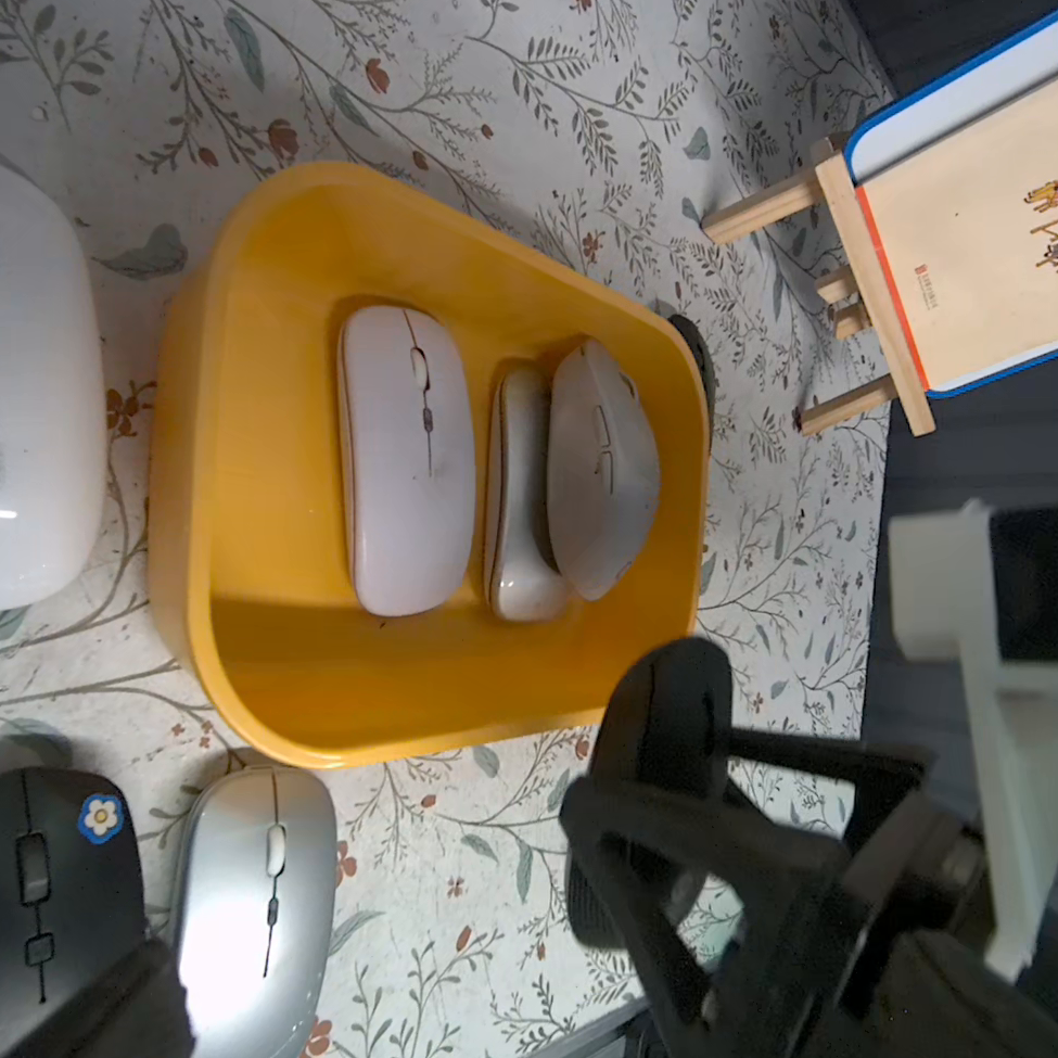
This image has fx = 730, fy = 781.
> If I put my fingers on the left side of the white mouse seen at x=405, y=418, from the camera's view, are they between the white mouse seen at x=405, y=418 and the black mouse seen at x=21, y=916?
Yes.
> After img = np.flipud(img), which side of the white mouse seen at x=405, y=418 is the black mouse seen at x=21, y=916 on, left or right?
Left.
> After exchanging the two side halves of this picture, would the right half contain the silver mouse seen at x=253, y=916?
Yes.
